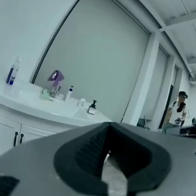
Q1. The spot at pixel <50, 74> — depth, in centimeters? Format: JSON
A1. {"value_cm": 108.3}

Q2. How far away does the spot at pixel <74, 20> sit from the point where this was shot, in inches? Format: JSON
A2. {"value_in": 38.8}

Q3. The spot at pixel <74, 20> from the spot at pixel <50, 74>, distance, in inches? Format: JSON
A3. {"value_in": 29.8}

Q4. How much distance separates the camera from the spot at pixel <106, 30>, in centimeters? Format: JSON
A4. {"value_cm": 119.7}

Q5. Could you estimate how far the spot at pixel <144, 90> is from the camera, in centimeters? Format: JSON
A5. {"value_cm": 164.5}

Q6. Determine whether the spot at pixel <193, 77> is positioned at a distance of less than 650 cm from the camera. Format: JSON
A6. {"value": true}

